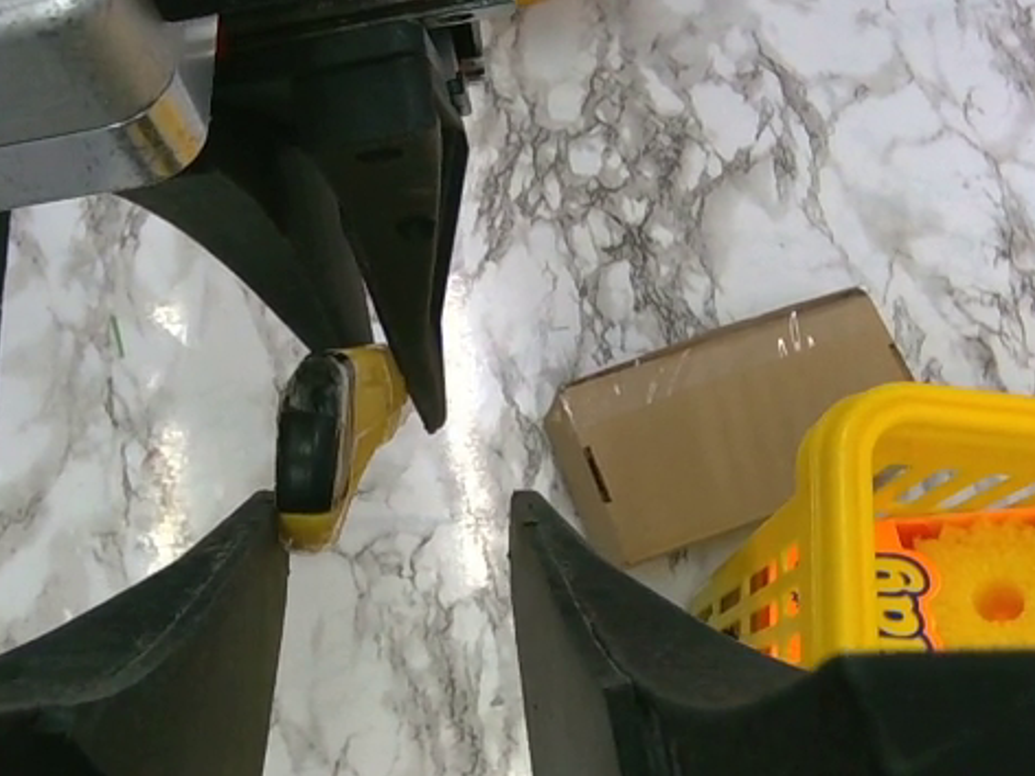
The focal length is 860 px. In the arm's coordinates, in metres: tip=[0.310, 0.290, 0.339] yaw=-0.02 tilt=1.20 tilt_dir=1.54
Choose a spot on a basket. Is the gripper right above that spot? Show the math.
Basket: at (897, 450)
Going straight down, the gripper lands at: (399, 632)
Offset right in the picture ≈ 0.151 m
Offset up in the picture ≈ 0.039 m
Picture right, in the arm's axes = (cos(yaw), sin(yaw)) = (cos(-0.02), sin(-0.02)) = (1.000, -0.020)
Picture up, in the arm's axes = (-sin(yaw), cos(yaw)) = (0.020, 1.000)
Move = offset right × picture right + offset up × picture up = 0.151 × (1.000, -0.020) + 0.039 × (0.020, 1.000) = (0.152, 0.036) m
Target = tip + move = (0.310, 0.290) + (0.152, 0.036) = (0.462, 0.326) m
Distance to move = √(0.152² + 0.036²) = 0.156 m
Lined up (within 0.02 m)? 0.156 ≥ 0.02, so no
